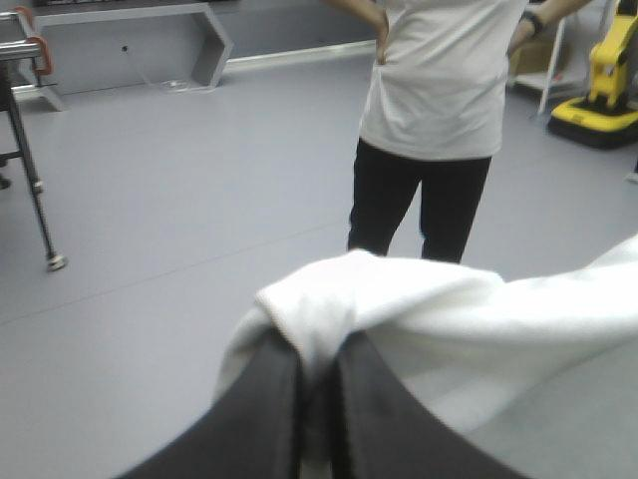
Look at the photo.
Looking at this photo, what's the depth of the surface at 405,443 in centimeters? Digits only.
6.6
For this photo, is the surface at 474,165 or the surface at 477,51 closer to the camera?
surface at 477,51
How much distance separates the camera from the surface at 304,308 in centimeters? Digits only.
9.7
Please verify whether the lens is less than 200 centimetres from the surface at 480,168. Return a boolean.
True
